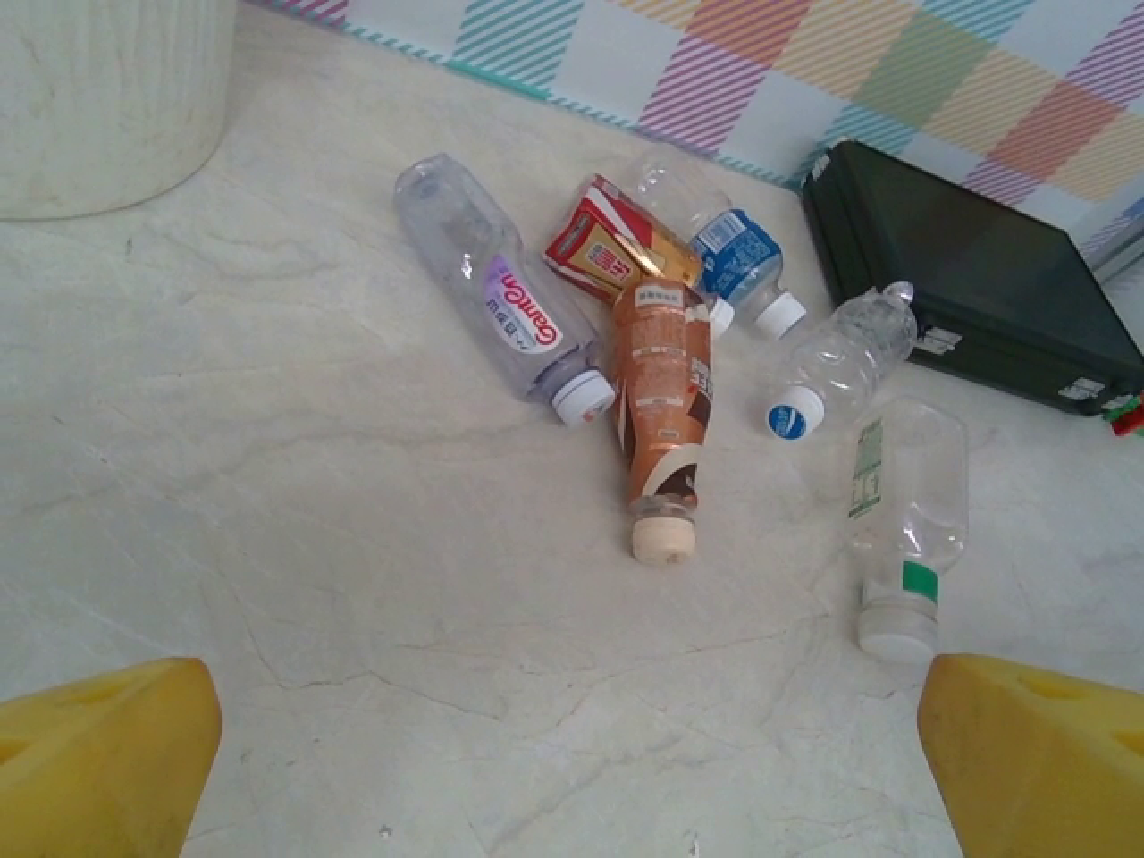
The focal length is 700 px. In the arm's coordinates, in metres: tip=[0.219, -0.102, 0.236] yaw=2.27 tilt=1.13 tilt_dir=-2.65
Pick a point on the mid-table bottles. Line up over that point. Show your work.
Mid-table bottles: pixel (658, 403)
Spot straight below the gripper: (325, 854)
Offset right in the picture ≈ 0.129 m
Offset up in the picture ≈ 0.211 m
Picture right, in the arm's axes = (cos(yaw), sin(yaw)) = (cos(2.27), sin(2.27)) = (-0.644, 0.765)
Picture up, in the arm's axes = (-sin(yaw), cos(yaw)) = (-0.765, -0.644)
Move = offset right × picture right + offset up × picture up = 0.129 × (-0.644, 0.765) + 0.211 × (-0.765, -0.644) = (-0.244, -0.037) m
New position = tip + move = (0.219, -0.102) + (-0.244, -0.037) = (-0.025, -0.139) m
Distance to move = √((-0.244)² + (-0.037)²) = 0.247 m
Already lined up (within 0.02 m)? 0.247 ≥ 0.02, so no
